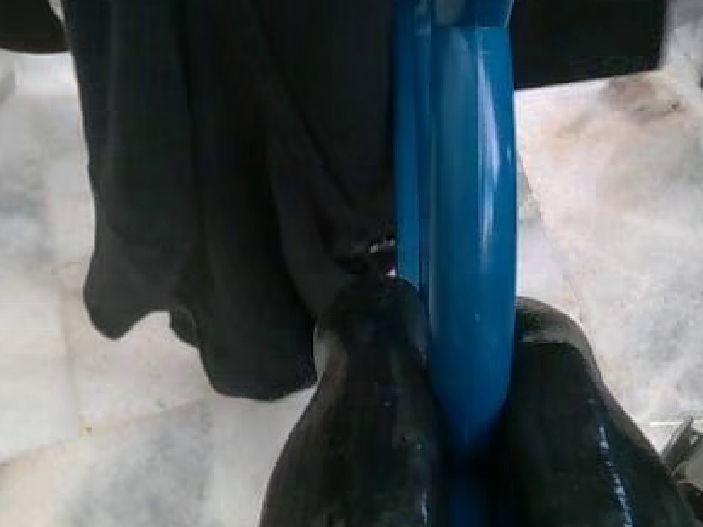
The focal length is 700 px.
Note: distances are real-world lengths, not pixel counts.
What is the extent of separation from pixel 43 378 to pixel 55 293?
0.324ft

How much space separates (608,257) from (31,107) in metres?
0.787

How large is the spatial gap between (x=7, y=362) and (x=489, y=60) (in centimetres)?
82.7

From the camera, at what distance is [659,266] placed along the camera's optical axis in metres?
0.927

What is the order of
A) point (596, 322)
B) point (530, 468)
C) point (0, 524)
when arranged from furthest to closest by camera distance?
point (596, 322), point (0, 524), point (530, 468)

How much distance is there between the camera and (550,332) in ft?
0.248

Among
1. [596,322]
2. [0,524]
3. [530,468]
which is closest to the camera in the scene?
[530,468]

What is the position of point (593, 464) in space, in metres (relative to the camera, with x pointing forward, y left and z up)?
(0.060, -0.021, -0.018)

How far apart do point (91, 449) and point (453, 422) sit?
76.8 centimetres

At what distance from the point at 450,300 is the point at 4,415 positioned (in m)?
0.808

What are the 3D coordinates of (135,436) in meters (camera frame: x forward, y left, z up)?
(0.765, 0.233, -0.187)

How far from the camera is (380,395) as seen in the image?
68mm

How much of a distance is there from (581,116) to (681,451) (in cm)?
67.2

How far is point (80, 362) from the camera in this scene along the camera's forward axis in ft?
2.590

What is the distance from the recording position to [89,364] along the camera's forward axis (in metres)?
0.789

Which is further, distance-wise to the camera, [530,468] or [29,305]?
[29,305]

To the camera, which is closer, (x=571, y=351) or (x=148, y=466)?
(x=571, y=351)

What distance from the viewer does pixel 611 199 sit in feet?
3.141

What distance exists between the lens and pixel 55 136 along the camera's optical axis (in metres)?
0.894

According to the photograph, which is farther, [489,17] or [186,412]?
[186,412]

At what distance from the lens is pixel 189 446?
0.766m

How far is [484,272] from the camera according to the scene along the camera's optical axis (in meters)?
0.069

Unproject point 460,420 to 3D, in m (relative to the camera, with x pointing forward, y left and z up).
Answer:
(0.069, -0.011, -0.016)
